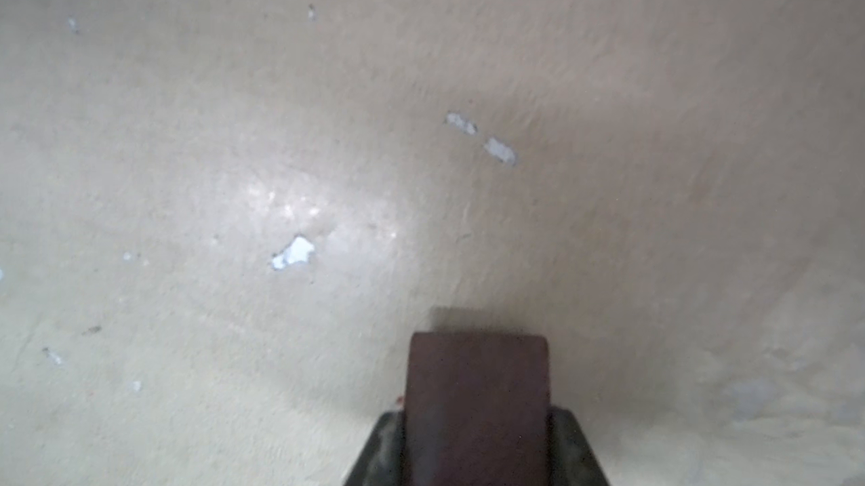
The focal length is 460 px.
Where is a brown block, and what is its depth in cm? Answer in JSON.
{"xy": [478, 375], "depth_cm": 9.5}
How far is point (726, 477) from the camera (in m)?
0.109
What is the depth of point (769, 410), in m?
0.103
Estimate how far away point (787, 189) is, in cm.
9.0
